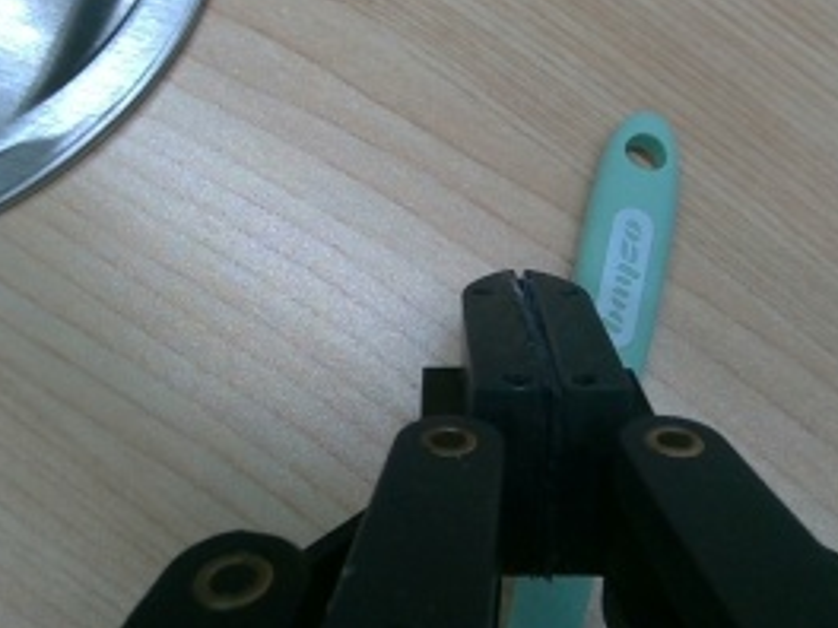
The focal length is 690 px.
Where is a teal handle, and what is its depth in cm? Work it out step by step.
Pixel: (636, 191)
Edges: (586, 228), (669, 246)
Apparent size = √((669 - 586)² + (246 - 228)²) = 85 px
Physical size ≈ 1.5 cm
Distance from the camera = focal length × physical size / apparent size = 690 × 1.5 / 85 = 12.2 cm
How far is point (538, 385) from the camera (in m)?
0.077
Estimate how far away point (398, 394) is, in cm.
11.2
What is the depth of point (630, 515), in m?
0.068
